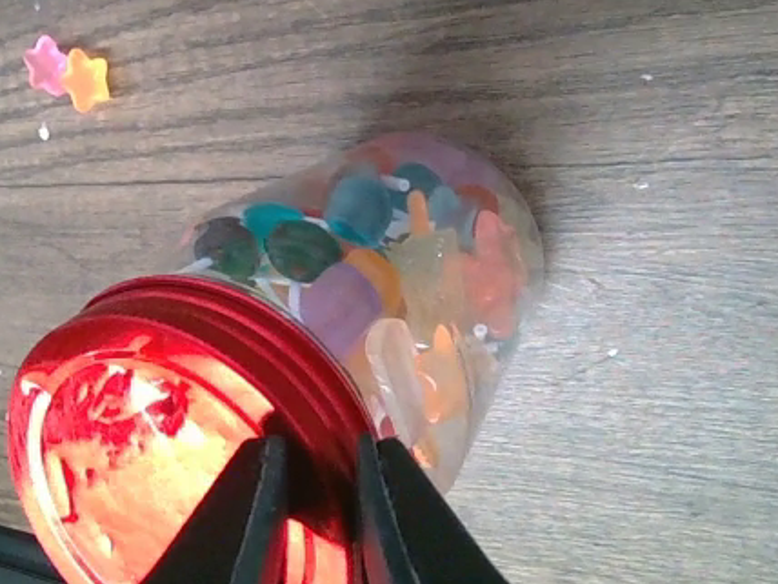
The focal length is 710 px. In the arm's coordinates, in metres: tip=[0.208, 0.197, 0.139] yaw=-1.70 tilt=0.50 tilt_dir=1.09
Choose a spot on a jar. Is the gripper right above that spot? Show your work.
Jar: pixel (351, 301)
Where the gripper would land: (320, 479)
Offset right in the picture ~ -0.009 m, ignoring height (the point only appears right of the landing spot because of the viewpoint)
Offset up in the picture ~ 0.014 m
Picture right, in the arm's axes = (cos(yaw), sin(yaw)) = (cos(-1.70), sin(-1.70)) = (-0.129, -0.992)
Picture up, in the arm's axes = (-sin(yaw), cos(yaw)) = (0.992, -0.129)
Move = offset right * picture right + offset up * picture up = -0.009 * (-0.129, -0.992) + 0.014 * (0.992, -0.129) = (0.015, 0.007) m
Goal = tip + move = (0.208, 0.197) + (0.015, 0.007) = (0.223, 0.204) m
Distance to move = sqrt(0.015**2 + 0.007**2) = 0.017 m
Lined up (within 0.02 m)? 0.017 < 0.02, so yes
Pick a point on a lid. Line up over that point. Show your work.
Lid: pixel (140, 395)
Where the gripper would land: (320, 479)
Offset right in the picture ~ -0.026 m
Offset up in the picture ~ 0.009 m
Picture right, in the arm's axes = (cos(yaw), sin(yaw)) = (cos(-1.70), sin(-1.70)) = (-0.129, -0.992)
Picture up, in the arm's axes = (-sin(yaw), cos(yaw)) = (0.992, -0.129)
Move = offset right * picture right + offset up * picture up = -0.026 * (-0.129, -0.992) + 0.009 * (0.992, -0.129) = (0.012, 0.025) m
Goal = tip + move = (0.208, 0.197) + (0.012, 0.025) = (0.220, 0.222) m
Distance to move = sqrt(0.012**2 + 0.025**2) = 0.028 m
Lined up already (within 0.02 m)? 0.028 >= 0.02, so no
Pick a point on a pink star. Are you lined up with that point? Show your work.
Pink star: pixel (44, 59)
Where the gripper would land: (320, 479)
Offset right in the picture ~ -0.176 m
Offset up in the picture ~ 0.048 m
Picture right, in the arm's axes = (cos(yaw), sin(yaw)) = (cos(-1.70), sin(-1.70)) = (-0.129, -0.992)
Picture up, in the arm's axes = (-sin(yaw), cos(yaw)) = (0.992, -0.129)
Move = offset right * picture right + offset up * picture up = -0.176 * (-0.129, -0.992) + 0.048 * (0.992, -0.129) = (0.070, 0.168) m
Goal = tip + move = (0.208, 0.197) + (0.070, 0.168) = (0.278, 0.365) m
Distance to move = sqrt(0.070**2 + 0.168**2) = 0.182 m
Lined up (within 0.02 m)? 0.182 >= 0.02, so no
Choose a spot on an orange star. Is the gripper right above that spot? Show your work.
Orange star: pixel (84, 79)
Where the gripper would land: (320, 479)
Offset right in the picture ~ -0.156 m
Offset up in the picture ~ 0.040 m
Picture right, in the arm's axes = (cos(yaw), sin(yaw)) = (cos(-1.70), sin(-1.70)) = (-0.129, -0.992)
Picture up, in the arm's axes = (-sin(yaw), cos(yaw)) = (0.992, -0.129)
Move = offset right * picture right + offset up * picture up = -0.156 * (-0.129, -0.992) + 0.040 * (0.992, -0.129) = (0.060, 0.150) m
Goal = tip + move = (0.208, 0.197) + (0.060, 0.150) = (0.268, 0.347) m
Distance to move = sqrt(0.060**2 + 0.150**2) = 0.162 m
Lined up (within 0.02 m)? 0.162 >= 0.02, so no
